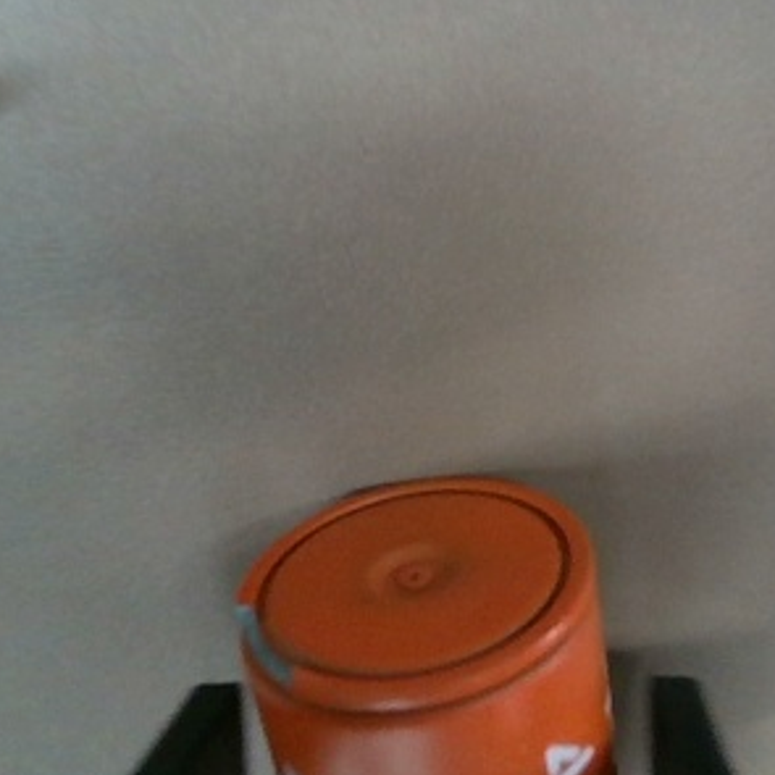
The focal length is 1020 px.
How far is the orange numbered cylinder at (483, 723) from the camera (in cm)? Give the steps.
Real size ~ 4.1 cm
Opposite edges: (270, 748), (607, 710)
Size in the image = sqrt((607 - 270)**2 + (748 - 710)**2) = 339 px
Distance from the camera = focal length * real size / size in the image = 1020 * 4.1 / 339 = 12.3 cm
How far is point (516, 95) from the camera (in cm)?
12.6
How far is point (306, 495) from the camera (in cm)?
14.8
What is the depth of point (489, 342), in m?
0.14
